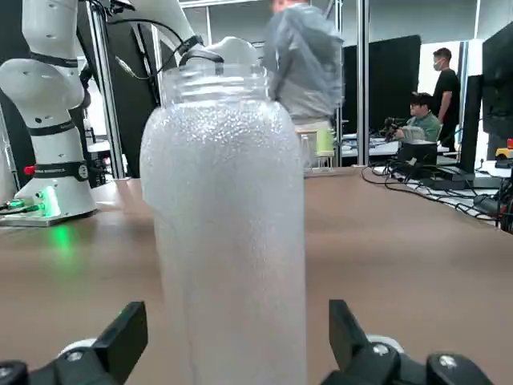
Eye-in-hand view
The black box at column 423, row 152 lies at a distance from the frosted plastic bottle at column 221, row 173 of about 114.6 centimeters.
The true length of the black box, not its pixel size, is 15.4 centimeters.
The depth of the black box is 109.9 centimeters.
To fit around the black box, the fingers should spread 8.1 centimeters.
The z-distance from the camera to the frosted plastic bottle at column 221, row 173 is 13.7 centimeters.
